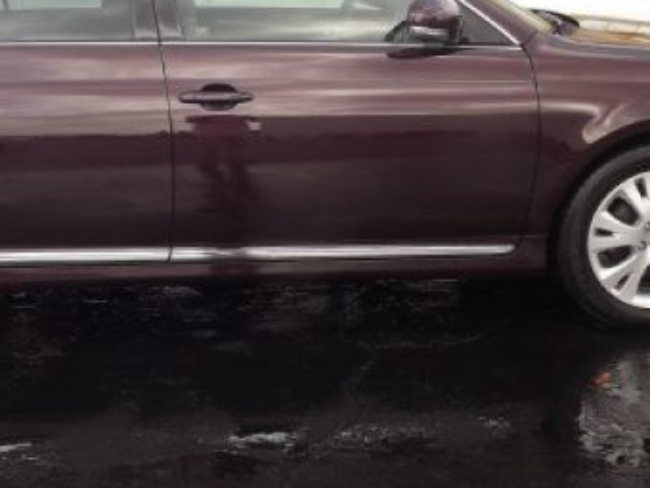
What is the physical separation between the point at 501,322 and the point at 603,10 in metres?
10.4

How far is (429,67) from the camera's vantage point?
464 cm

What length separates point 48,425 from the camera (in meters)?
4.05

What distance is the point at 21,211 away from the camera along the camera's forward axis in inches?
178

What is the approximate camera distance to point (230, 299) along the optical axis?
5.37 metres

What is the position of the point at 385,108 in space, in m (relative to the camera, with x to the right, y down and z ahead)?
(0.22, -0.51, 4.60)

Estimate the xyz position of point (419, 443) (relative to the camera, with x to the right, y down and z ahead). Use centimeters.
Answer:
(29, 63, 395)

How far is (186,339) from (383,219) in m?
0.92

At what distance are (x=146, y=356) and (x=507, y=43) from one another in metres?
1.82

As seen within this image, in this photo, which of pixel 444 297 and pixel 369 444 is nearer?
pixel 369 444

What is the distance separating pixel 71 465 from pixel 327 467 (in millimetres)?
791

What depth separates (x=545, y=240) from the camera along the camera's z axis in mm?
4834

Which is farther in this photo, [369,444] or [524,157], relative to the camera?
[524,157]

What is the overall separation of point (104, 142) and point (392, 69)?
1.11 meters

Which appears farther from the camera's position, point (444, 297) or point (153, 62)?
point (444, 297)

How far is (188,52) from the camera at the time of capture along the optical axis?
453 cm

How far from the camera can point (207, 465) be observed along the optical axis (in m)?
3.76

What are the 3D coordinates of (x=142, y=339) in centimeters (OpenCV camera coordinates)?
(-73, 38, 488)

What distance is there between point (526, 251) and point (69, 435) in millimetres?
1913

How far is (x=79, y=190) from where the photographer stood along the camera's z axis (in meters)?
4.51

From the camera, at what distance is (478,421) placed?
411cm
